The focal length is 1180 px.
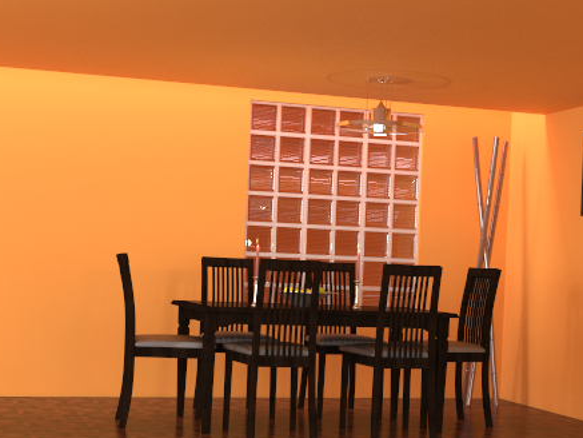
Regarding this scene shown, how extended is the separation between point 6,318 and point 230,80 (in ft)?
5.82

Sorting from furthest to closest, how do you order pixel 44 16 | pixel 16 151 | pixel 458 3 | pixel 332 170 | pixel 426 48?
pixel 332 170 → pixel 16 151 → pixel 426 48 → pixel 44 16 → pixel 458 3

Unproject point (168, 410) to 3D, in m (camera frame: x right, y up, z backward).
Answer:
(-0.63, -0.99, -6.08)

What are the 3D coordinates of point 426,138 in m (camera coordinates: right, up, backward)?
(0.82, 0.49, -7.16)

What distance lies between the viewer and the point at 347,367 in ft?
18.6

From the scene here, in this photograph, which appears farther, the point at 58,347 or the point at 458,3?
the point at 58,347

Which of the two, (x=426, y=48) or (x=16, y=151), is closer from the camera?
(x=426, y=48)

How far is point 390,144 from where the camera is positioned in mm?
7107

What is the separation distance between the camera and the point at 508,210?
287 inches

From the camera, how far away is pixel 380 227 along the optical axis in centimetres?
708

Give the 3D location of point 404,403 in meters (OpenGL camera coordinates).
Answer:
(0.55, -0.90, -5.74)

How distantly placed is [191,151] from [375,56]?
1782 mm

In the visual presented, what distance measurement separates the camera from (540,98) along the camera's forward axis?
6.28 meters

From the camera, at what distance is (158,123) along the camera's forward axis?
6695 mm

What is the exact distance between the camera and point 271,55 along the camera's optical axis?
5.36 m

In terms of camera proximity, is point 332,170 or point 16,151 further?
point 332,170

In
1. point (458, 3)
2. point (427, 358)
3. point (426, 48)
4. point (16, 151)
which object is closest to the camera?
point (458, 3)

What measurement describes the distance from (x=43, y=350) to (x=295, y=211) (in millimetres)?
1639

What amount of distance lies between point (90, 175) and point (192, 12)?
88.8 inches

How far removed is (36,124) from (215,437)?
2219 mm

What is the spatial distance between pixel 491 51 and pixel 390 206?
219cm

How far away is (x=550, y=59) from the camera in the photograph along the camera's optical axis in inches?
202

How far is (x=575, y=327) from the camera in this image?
21.2 ft
